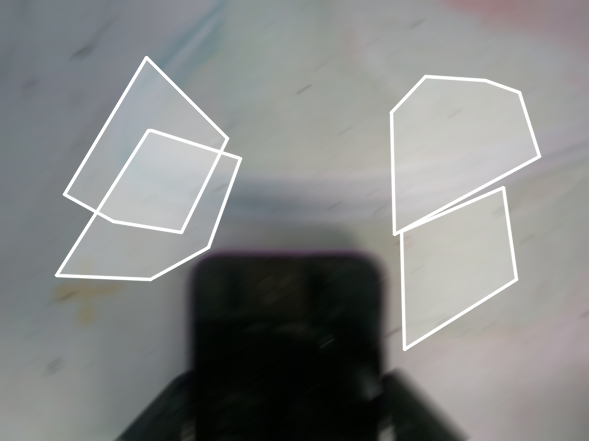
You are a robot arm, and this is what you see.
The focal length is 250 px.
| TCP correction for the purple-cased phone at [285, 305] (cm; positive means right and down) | (0, -3) |
